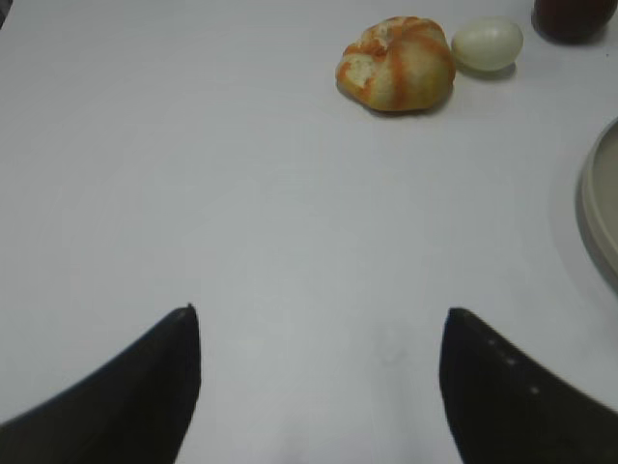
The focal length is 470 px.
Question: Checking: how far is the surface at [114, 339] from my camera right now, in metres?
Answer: about 0.330 metres

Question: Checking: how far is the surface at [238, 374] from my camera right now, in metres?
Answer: about 0.318 metres

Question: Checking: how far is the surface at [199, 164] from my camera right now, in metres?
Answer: about 0.402 metres

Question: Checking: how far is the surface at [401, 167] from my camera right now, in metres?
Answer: about 0.400 metres

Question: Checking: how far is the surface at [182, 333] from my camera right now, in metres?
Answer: about 0.105 metres

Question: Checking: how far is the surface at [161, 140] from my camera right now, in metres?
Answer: about 0.415 metres

